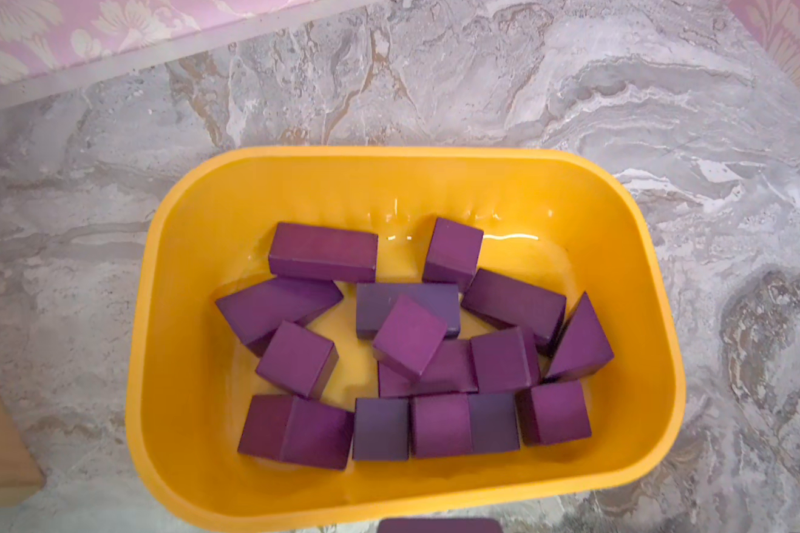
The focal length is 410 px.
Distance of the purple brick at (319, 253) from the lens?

The depth is 23.6 centimetres.

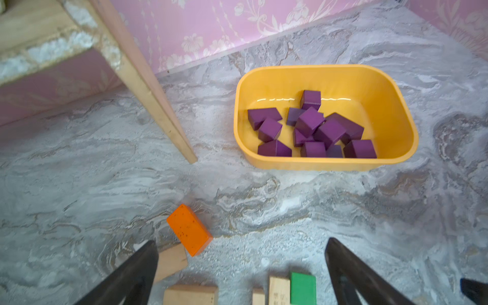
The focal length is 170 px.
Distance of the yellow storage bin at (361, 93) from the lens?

The depth is 30.8 centimetres.

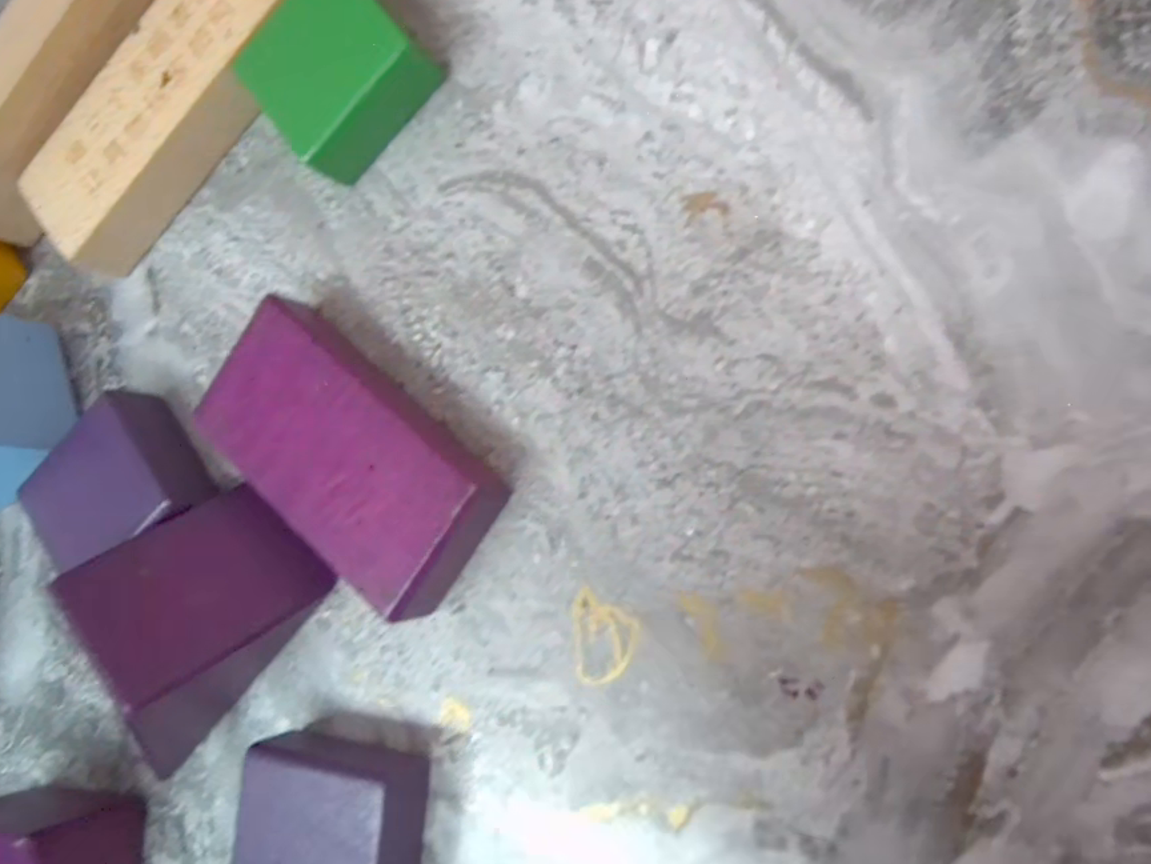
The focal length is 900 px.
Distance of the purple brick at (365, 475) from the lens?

The depth is 16.4 centimetres.

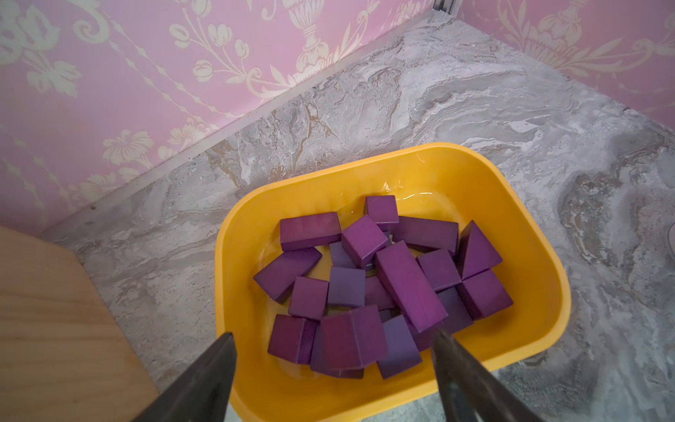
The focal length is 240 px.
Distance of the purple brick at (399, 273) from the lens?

The depth is 19.6 centimetres.

